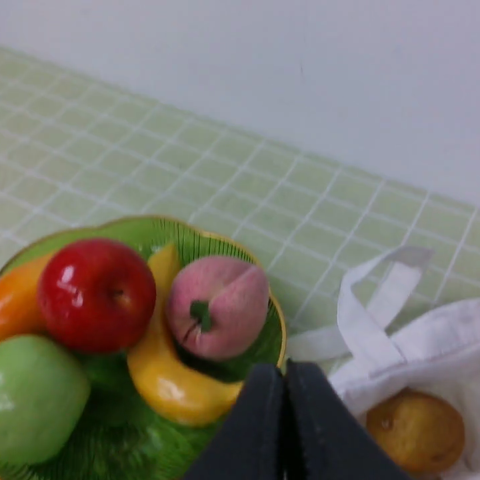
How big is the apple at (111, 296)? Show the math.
Actual size ≈ 8.0 cm
Opposite edges: (38, 296), (155, 296)
Size in pixels = 155 − 38 = 117 px
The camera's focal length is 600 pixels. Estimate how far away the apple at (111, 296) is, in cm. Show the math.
Distance from the camera = focal length × actual size ÷ size in pixels = 600 × 8.0 ÷ 117 = 41.0 cm
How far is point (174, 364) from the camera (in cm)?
43.4
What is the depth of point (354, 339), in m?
0.39
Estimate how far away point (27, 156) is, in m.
0.68
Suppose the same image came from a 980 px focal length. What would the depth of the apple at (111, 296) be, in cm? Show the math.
Distance from the camera = focal length × actual size ÷ size in pixels = 980 × 8.0 ÷ 117 = 67.0 cm
